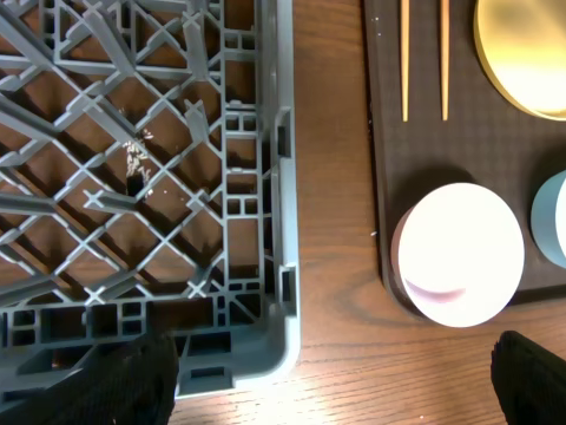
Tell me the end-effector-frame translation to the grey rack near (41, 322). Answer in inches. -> Shift 8in to the left, 4in down and 5in forward.
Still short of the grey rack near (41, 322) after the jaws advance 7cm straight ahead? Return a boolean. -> True
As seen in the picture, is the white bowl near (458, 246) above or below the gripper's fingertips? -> In the picture, the white bowl near (458, 246) is above the gripper's fingertips.
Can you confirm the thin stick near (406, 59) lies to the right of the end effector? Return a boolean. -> True
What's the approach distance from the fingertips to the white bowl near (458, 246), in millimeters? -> Roughly 242mm ahead of the tips.
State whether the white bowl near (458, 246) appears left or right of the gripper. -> Right for the white bowl near (458, 246).
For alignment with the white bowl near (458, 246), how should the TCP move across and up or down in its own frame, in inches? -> Move 5in to the right and 5in down.
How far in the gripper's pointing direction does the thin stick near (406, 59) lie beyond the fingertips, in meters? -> 0.31m forward.
